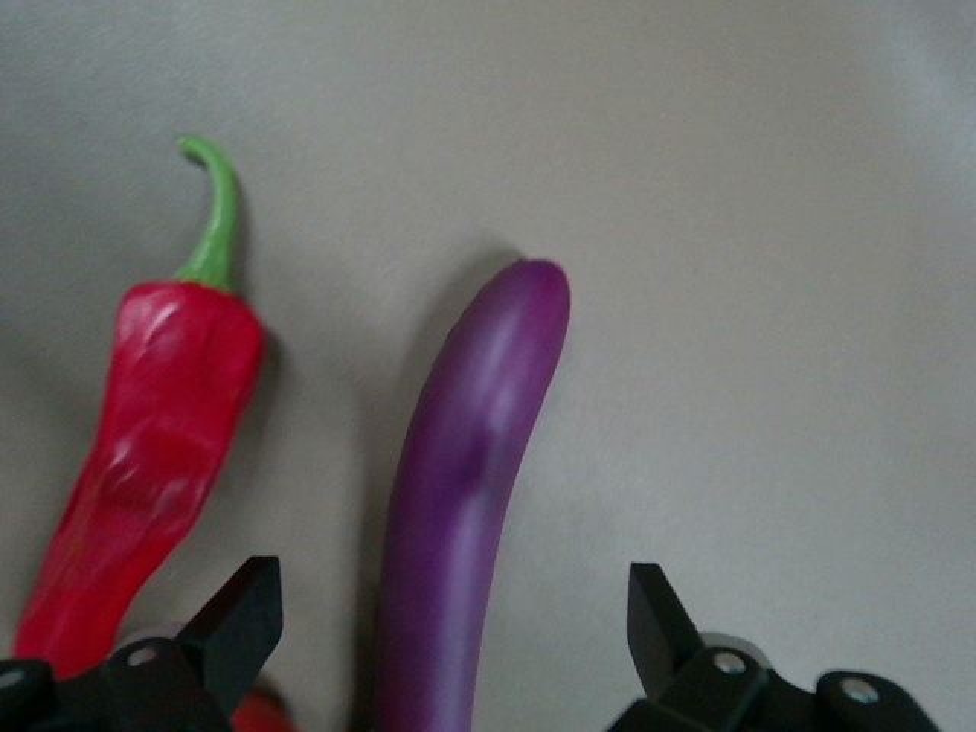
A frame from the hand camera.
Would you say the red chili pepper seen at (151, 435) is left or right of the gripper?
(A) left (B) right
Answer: A
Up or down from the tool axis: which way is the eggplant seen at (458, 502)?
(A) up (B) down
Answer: A
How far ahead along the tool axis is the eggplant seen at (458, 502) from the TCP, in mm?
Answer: 19 mm
